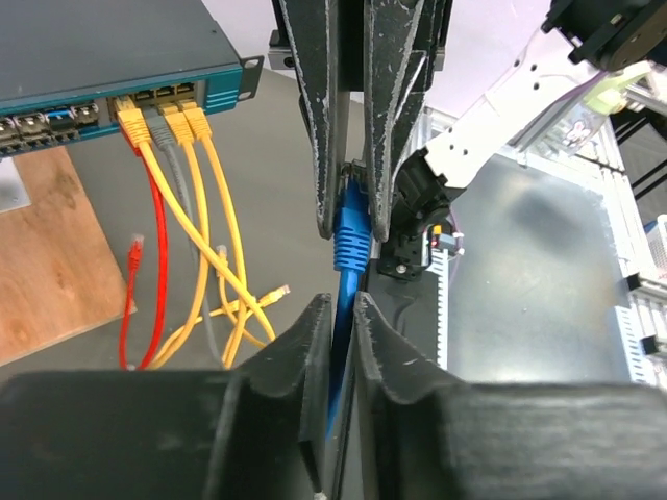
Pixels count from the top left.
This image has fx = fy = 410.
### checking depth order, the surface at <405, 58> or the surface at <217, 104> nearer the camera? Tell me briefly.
The surface at <405, 58>.

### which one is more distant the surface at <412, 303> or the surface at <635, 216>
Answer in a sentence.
The more distant is the surface at <635, 216>.

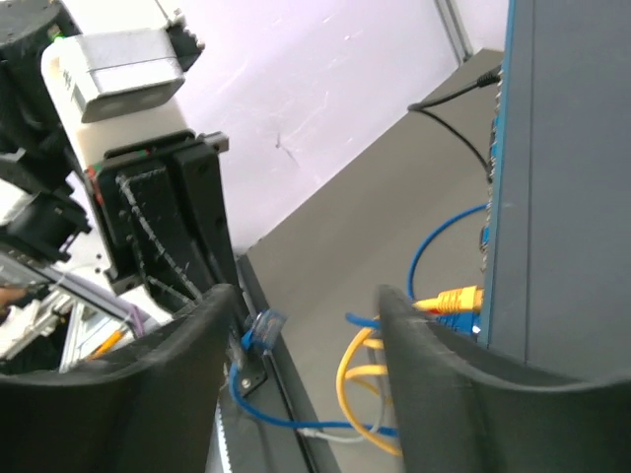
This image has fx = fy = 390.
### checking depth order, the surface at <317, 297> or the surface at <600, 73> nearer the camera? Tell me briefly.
The surface at <600, 73>.

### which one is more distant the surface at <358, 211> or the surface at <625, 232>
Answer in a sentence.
The more distant is the surface at <358, 211>.

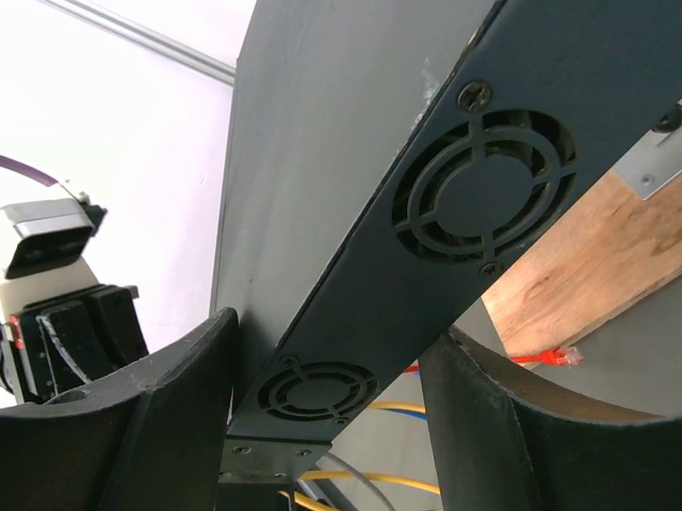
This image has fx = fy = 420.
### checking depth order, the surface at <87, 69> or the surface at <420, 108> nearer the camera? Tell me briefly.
The surface at <420, 108>.

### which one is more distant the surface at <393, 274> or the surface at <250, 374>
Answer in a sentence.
The more distant is the surface at <250, 374>.

